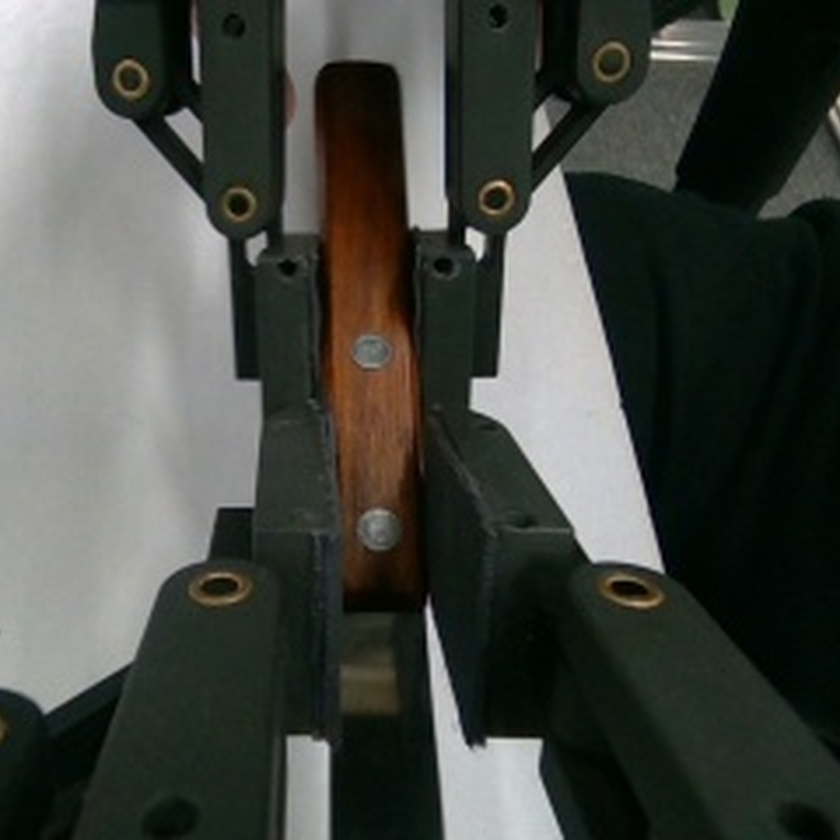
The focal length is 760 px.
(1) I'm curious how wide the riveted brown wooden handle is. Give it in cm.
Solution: 1.2
